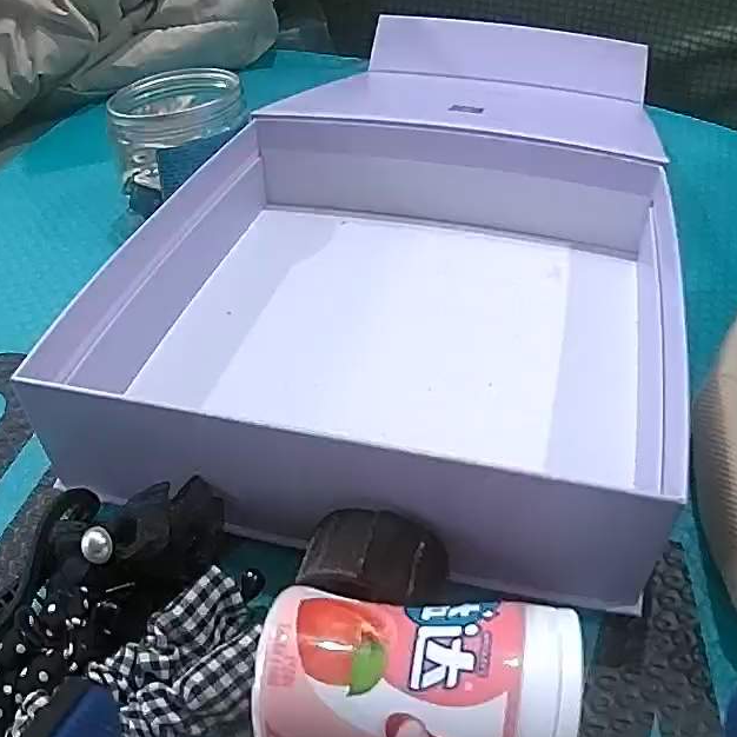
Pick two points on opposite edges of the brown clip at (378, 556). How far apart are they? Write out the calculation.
Actual size ≈ 4.4 cm
Opposite edges: (309, 539), (449, 574)
Size in the image = √((449 - 309)² + (574 - 539)²) = 144 px
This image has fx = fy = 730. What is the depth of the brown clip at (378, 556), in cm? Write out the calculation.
Distance from the camera = focal length × actual size / size in the image = 730 × 4.4 / 144 = 22.3 cm
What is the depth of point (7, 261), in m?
0.368
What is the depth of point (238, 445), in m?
0.217
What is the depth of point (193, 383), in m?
0.297
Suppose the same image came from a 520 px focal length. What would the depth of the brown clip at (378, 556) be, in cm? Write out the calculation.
Distance from the camera = focal length × actual size / size in the image = 520 × 4.4 / 144 = 15.9 cm
